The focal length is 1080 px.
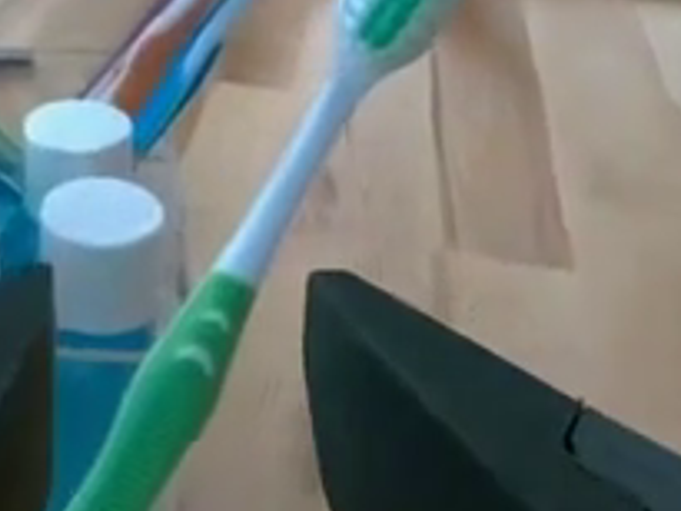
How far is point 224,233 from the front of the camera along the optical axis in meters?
0.361

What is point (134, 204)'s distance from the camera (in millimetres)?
194

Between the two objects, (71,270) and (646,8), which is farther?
(646,8)

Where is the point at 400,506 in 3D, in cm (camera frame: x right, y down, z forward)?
(0.4, 1.9, 8.7)

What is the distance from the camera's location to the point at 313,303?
4.11 inches

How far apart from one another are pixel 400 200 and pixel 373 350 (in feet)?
1.000

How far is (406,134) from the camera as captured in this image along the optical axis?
43.3 cm

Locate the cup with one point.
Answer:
(94, 409)

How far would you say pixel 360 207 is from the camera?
0.385 metres

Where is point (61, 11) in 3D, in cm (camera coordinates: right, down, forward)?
(-13.2, -11.6, 49.5)

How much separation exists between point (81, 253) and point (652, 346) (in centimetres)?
20.8

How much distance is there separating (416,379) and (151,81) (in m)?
0.179

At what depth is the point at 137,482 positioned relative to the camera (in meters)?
0.154

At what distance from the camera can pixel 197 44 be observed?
240 millimetres

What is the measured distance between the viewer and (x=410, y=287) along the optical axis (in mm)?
352

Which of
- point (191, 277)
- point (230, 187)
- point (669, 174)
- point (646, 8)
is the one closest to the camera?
point (191, 277)

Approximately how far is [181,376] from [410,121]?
0.996ft

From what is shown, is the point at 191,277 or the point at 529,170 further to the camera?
the point at 529,170
